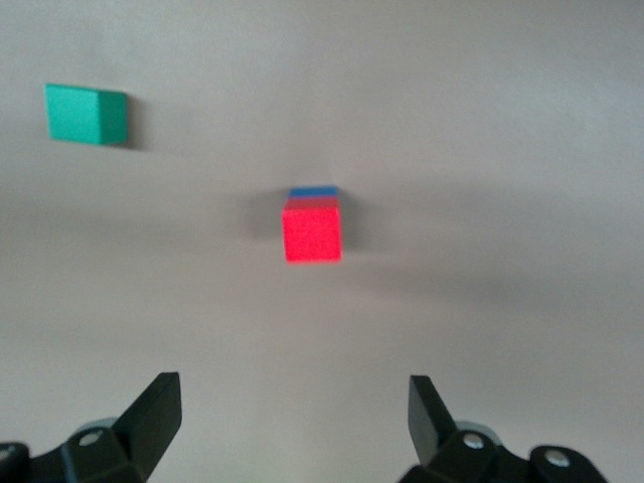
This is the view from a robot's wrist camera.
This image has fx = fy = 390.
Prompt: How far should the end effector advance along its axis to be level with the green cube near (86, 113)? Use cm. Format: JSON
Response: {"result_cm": 20}

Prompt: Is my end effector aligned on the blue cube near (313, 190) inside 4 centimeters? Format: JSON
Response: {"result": false}

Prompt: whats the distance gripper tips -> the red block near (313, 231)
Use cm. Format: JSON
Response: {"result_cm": 19}

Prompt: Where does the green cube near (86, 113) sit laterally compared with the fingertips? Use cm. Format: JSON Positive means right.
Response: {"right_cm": -20}

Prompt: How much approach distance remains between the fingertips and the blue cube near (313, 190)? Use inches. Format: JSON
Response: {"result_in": 10}

